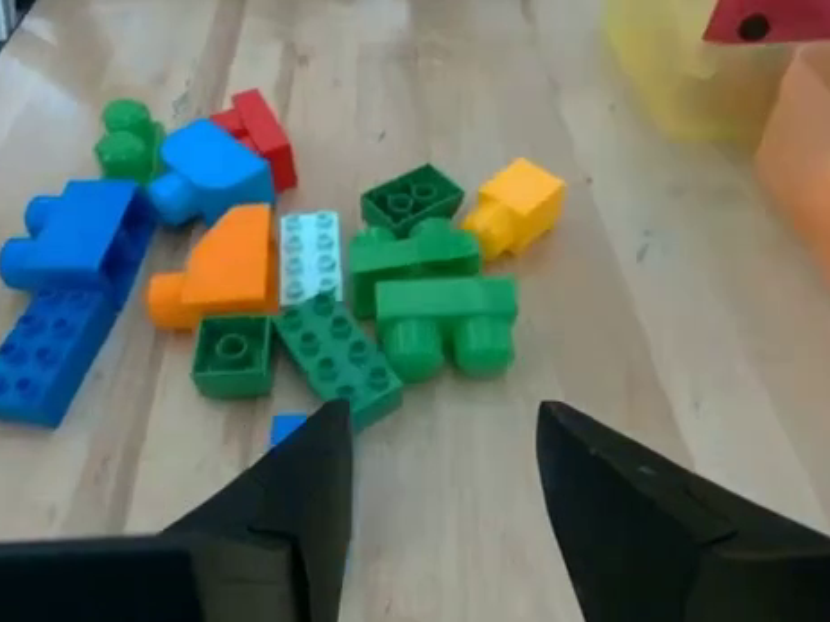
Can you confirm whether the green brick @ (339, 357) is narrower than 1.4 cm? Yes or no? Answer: No.
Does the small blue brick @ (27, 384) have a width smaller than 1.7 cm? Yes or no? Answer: No.
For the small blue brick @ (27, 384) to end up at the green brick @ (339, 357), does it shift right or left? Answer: Right.
